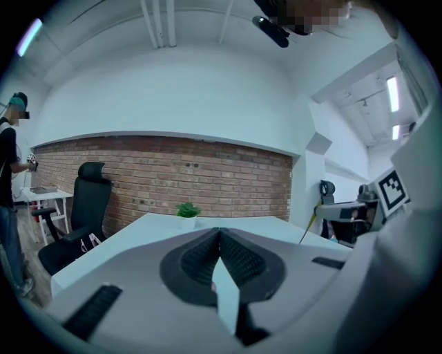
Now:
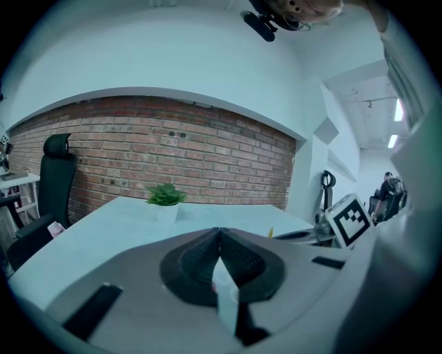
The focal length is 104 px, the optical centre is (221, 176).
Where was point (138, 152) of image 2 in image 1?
[163, 179]
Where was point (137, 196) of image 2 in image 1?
[162, 212]
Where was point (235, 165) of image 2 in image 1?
[238, 185]
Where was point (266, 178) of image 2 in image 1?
[266, 193]
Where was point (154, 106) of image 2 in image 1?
[172, 144]
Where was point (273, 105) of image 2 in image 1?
[265, 132]
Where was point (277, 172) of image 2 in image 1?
[276, 187]
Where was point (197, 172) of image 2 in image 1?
[209, 193]
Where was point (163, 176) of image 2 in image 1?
[182, 197]
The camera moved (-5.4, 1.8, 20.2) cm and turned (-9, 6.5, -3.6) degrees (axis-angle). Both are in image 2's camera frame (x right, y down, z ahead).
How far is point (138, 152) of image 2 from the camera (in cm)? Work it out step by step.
In image 1: (163, 179)
Lens distortion: too large to triangulate
Depth ≈ 54.2 cm
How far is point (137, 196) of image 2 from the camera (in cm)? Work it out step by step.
In image 1: (162, 212)
Lens distortion: too large to triangulate
Depth ≈ 56.6 cm
